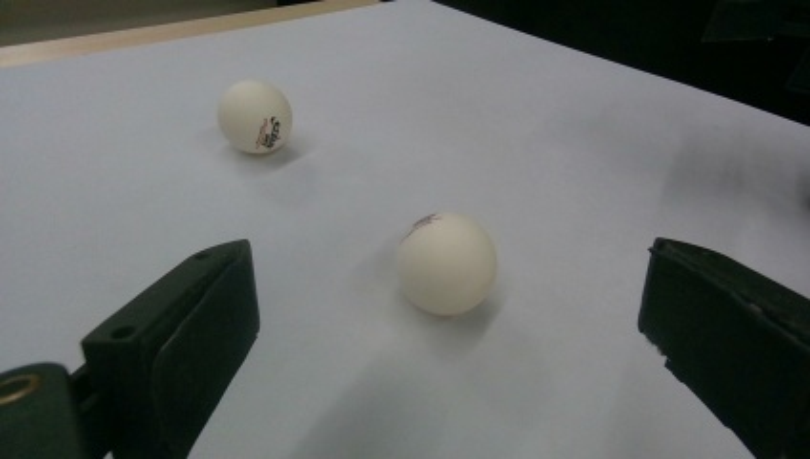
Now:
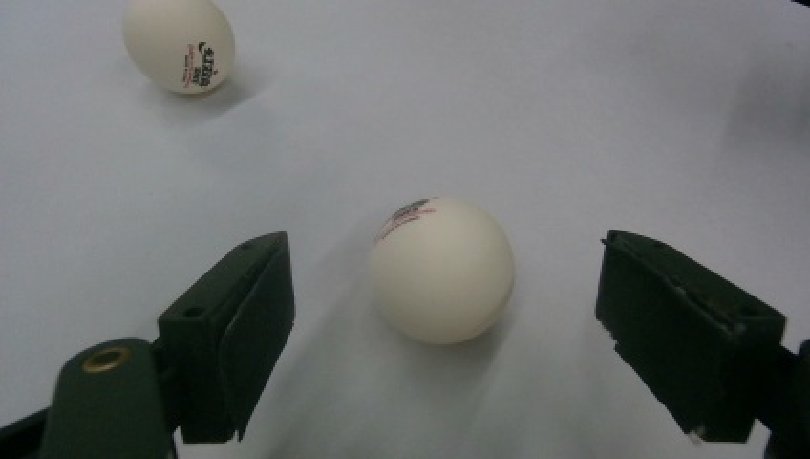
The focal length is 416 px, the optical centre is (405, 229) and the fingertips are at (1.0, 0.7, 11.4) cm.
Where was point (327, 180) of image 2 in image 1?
[360, 213]
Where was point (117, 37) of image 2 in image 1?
[211, 111]
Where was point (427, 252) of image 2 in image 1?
[437, 244]
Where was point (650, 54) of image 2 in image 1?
[605, 131]
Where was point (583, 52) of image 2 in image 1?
[553, 129]
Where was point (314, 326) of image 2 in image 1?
[348, 316]
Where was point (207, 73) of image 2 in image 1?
[273, 138]
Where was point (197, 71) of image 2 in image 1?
[267, 137]
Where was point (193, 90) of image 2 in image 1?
[261, 151]
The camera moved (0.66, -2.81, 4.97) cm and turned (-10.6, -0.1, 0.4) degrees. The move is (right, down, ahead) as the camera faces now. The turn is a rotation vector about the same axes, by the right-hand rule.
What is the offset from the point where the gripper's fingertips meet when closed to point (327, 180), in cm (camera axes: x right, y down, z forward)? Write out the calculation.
Same point in image 1: (360, 213)
Lens distortion: small
Without the rotation = (360, 213) rotated by (10.6, 0.1, -0.4) degrees = (359, 135)
Parallax in y = 135 - 180 = -45 px
Pixels from centre = 135 - 229 = -94 px
Depth = (focal length * move down - pixels from centre * move ahead) / parallax = (416 * (-2.81) - (-94) * 4.97) / (-45) = (-1168.96 - (-467.18)) / (-45) = -701.78 / (-45) = 15.6 cm
Right of the camera = (x - centre x) * depth / focal length = (327 - 405) * 15.6 / 416 = -2.9 cm
Down from the camera = (y - centre y) * depth / focal length = (180 - 229) * 15.6 / 416 = -1.8 cm
Offset = (right, down, depth) - fingertips = (-2.9, -1.8, 15.6) - (1.0, 0.7, 11.4) = (-3.9, -2.5, 4.2) cm
Between the fingers? no
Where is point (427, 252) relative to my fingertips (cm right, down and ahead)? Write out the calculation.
Same point in image 1: (437, 244)
Lens distortion: small
Without the rotation = (437, 244) rotated by (10.6, 0.1, -0.4) degrees = (438, 166)
Parallax in y = 166 - 252 = -86 px
Pixels from centre = 166 - 229 = -63 px
Depth = (focal length * move down - pixels from centre * move ahead) / parallax = (416 * (-2.81) - (-63) * 4.97) / (-86) = (-1168.96 - (-313.11)) / (-86) = -855.85 / (-86) = 10.0 cm
Right of the camera = (x - centre x) * depth / focal length = (427 - 405) * 10.0 / 416 = 0.5 cm
Down from the camera = (y - centre y) * depth / focal length = (252 - 229) * 10.0 / 416 = 0.6 cm
Offset = (right, down, depth) - fingertips = (0.5, 0.6, 10.0) - (1.0, 0.7, 11.4) = (-0.5, -0.1, -1.4) cm
Between the fingers? yes
